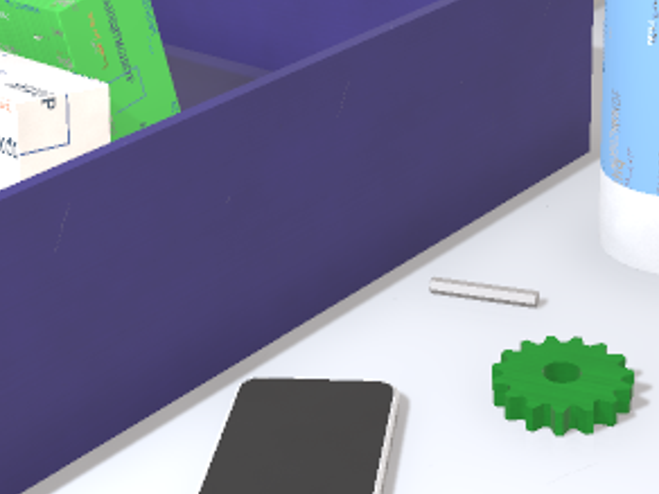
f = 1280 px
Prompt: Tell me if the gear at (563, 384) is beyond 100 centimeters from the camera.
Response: No.

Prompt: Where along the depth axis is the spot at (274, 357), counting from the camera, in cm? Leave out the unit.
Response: 56.5

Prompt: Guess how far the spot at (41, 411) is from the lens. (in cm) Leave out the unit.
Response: 48.7

